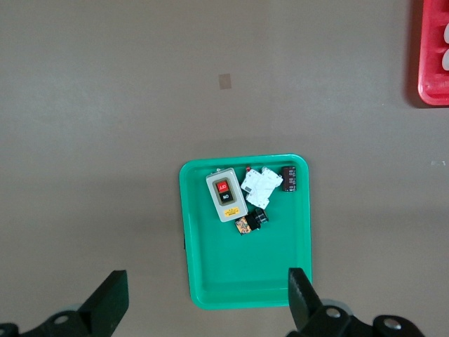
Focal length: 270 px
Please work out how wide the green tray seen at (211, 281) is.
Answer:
approx. 0.265m
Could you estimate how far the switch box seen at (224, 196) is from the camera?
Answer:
approx. 0.536m
